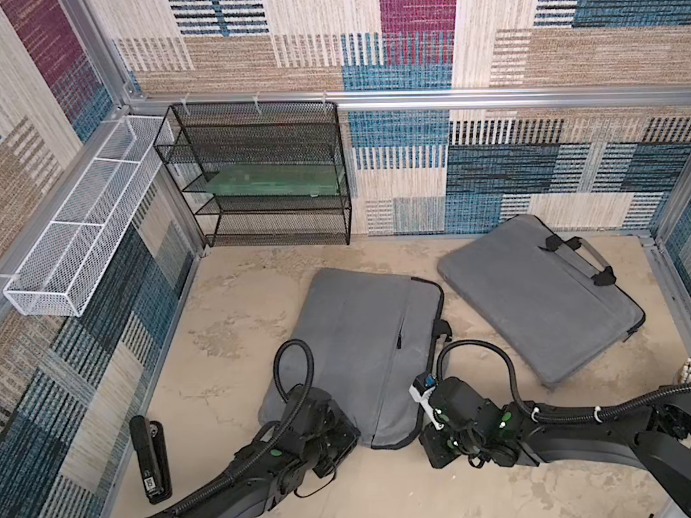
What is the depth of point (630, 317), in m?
1.039
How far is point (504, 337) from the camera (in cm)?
103.0
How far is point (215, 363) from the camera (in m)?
1.017
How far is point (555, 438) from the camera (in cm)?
58.6
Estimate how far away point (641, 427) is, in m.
0.500
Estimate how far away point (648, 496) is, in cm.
83.7
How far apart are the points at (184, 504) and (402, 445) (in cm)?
42.6
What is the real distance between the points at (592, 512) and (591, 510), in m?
0.004
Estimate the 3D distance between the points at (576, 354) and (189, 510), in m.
0.749
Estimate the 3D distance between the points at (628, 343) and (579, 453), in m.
0.534
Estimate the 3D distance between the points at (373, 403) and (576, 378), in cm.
41.4
